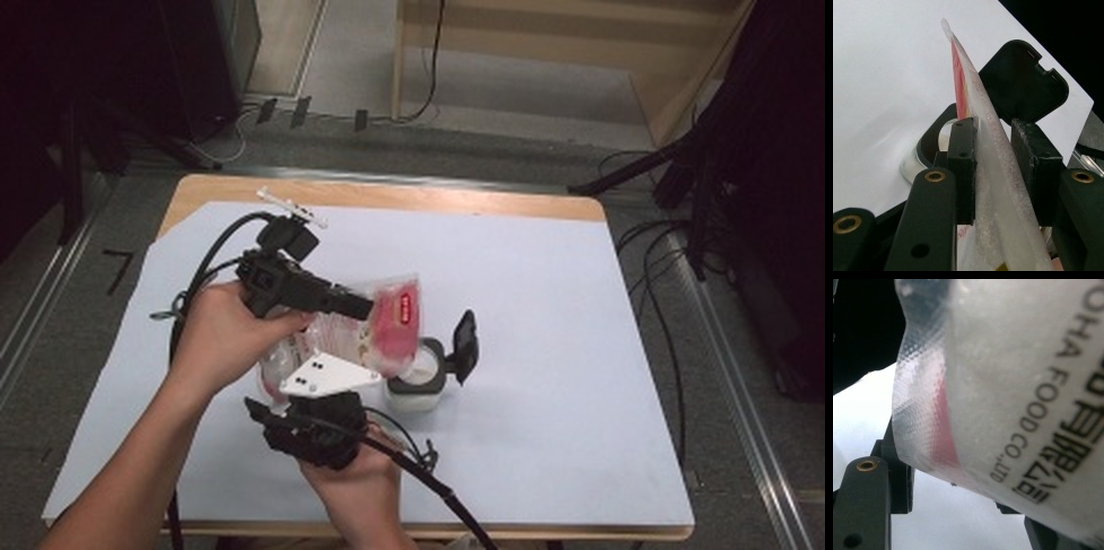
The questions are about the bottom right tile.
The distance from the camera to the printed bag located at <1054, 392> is 48 millimeters.
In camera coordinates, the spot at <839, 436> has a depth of 264 millimeters.
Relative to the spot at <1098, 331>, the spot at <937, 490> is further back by 176 millimeters.
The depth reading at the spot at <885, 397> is 304 millimeters.
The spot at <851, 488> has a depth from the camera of 64 millimeters.
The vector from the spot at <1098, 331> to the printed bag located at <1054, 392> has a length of 12 millimeters.
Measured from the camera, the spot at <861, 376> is 344 millimeters away.
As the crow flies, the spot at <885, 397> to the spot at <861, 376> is 73 millimeters.
